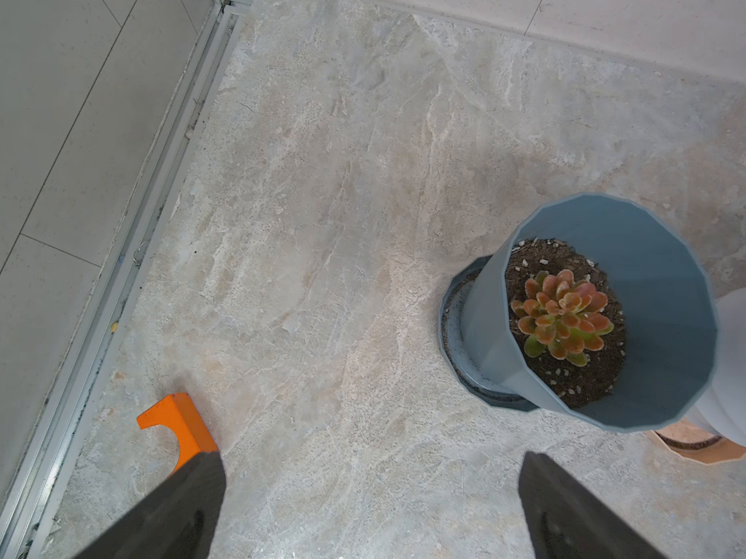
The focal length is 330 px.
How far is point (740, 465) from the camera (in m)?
0.308
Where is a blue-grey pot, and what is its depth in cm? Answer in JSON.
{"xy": [612, 230], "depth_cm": 24.5}
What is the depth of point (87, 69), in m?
0.301
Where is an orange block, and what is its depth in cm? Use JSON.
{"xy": [175, 413], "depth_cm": 25.9}
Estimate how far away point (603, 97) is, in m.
0.402
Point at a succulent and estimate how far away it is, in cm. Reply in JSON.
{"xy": [562, 321], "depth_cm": 23.2}
